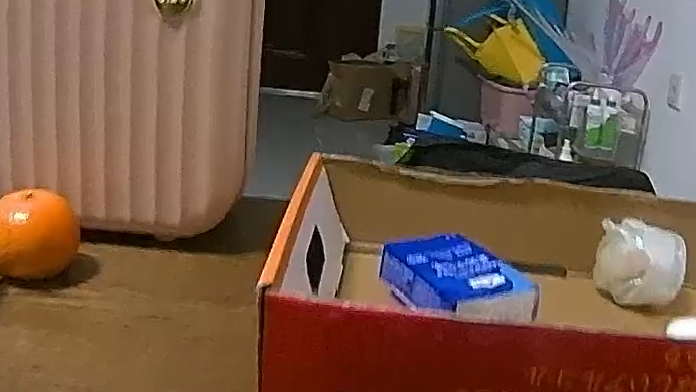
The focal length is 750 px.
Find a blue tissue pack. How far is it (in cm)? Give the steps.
Position in the image: (447, 271)
Endpoints: (381, 260), (539, 291)
Size in pixels = √((539 - 381)² + (291 - 260)²) = 161 px
Actual size ≈ 8.7 cm
Depth = focal length · actual size / size in pixels = 750 · 8.7 / 161 = 40.5 cm
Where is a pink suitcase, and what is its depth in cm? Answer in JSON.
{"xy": [67, 36], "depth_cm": 47.8}
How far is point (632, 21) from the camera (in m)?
2.126
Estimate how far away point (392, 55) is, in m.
4.688
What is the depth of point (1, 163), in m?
0.512
